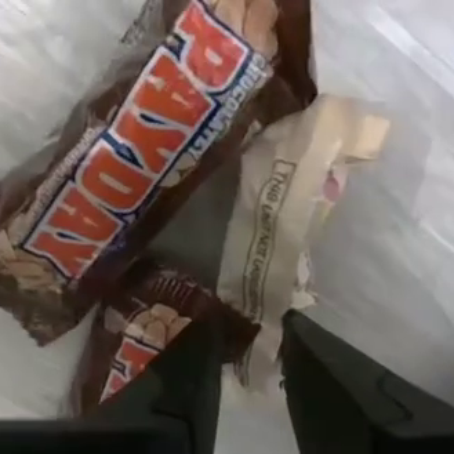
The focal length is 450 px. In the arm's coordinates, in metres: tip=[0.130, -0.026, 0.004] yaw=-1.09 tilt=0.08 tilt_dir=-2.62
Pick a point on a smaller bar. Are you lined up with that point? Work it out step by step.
Smaller bar: at (135, 347)
Going straight down, the gripper lands at: (253, 327)
Offset right in the picture: about -0.028 m
Offset up in the picture: about 0.001 m
Picture right, in the arm's axes = (cos(yaw), sin(yaw)) = (cos(-1.09), sin(-1.09)) = (0.462, -0.887)
Picture up, in the arm's axes = (-sin(yaw), cos(yaw)) = (0.887, 0.462)
Move = offset right * picture right + offset up * picture up = -0.028 * (0.462, -0.887) + 0.001 * (0.887, 0.462) = (-0.012, 0.025) m
Goal = tip + move = (0.130, -0.026) + (-0.012, 0.025) = (0.118, -0.001) m
Distance to move = sqrt((-0.012)^2 + 0.025^2) = 0.028 m
Lined up (within 0.02 m)? 0.028 >= 0.02, so no
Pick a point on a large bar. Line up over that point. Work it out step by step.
Large bar: at (130, 166)
Going straight down, the gripper lands at: (253, 327)
Offset right in the picture: about -0.025 m
Offset up in the picture: about 0.042 m
Picture right, in the arm's axes = (cos(yaw), sin(yaw)) = (cos(-1.09), sin(-1.09)) = (0.462, -0.887)
Picture up, in the arm's axes = (-sin(yaw), cos(yaw)) = (0.887, 0.462)
Move = offset right * picture right + offset up * picture up = -0.025 * (0.462, -0.887) + 0.042 * (0.887, 0.462) = (0.026, 0.042) m
Goal = tip + move = (0.130, -0.026) + (0.026, 0.042) = (0.156, 0.016) m
Distance to move = sqrt(0.026^2 + 0.042^2) = 0.049 m
Lined up before moving (within 0.02 m)? 0.049 >= 0.02, so no
